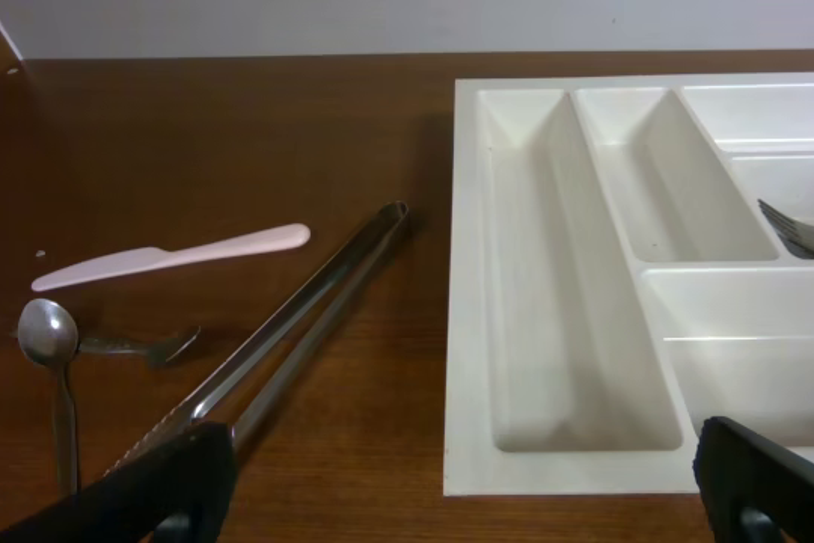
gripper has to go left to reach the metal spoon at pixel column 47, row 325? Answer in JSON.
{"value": true}
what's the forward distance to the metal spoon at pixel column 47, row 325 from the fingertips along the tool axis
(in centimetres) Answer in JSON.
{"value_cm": 15.5}
